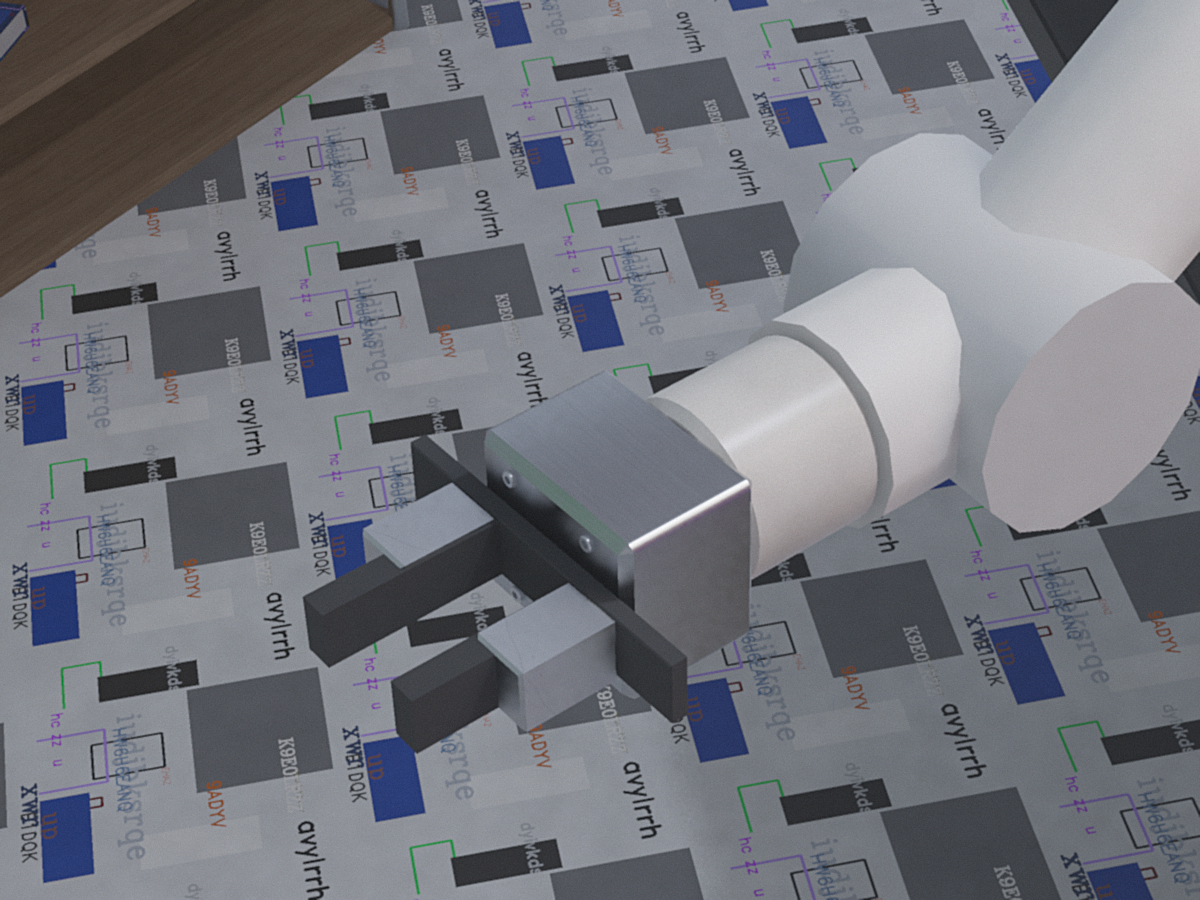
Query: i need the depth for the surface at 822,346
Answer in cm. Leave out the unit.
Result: 77.1
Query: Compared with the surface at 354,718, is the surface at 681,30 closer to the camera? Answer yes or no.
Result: no
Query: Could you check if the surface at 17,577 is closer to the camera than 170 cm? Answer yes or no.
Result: no
